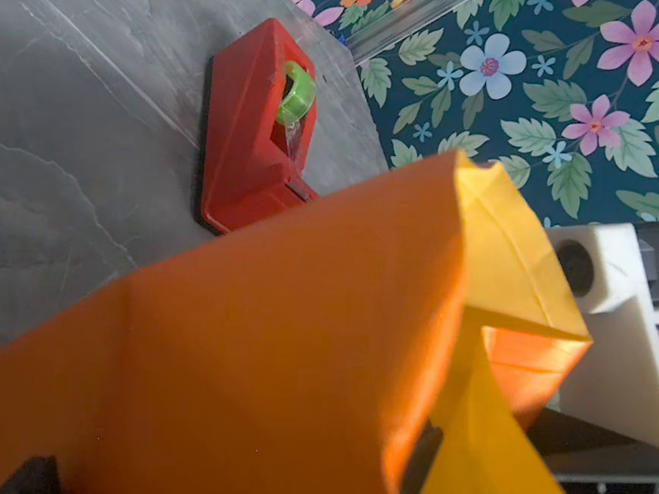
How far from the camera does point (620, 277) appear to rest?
0.205 metres

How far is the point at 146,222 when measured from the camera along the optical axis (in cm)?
28.3

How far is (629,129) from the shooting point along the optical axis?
672 millimetres

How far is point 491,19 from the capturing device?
746 millimetres

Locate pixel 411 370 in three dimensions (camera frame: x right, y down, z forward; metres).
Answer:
(0.010, 0.015, 0.068)

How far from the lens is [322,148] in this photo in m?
0.547

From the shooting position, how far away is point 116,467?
8.4 cm

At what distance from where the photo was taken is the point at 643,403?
7.99 inches

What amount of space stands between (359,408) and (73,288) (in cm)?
20.4

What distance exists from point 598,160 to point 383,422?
2.346 ft

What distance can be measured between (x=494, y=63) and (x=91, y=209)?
65.2cm

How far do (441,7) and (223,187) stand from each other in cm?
58.9

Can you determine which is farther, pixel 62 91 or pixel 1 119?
pixel 62 91

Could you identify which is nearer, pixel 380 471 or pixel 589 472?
pixel 380 471

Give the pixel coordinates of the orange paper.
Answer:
[239,407]

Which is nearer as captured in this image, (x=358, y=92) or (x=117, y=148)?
(x=117, y=148)

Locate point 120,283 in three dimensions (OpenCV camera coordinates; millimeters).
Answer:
(-43, 7, 99)

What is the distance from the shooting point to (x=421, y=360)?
69mm
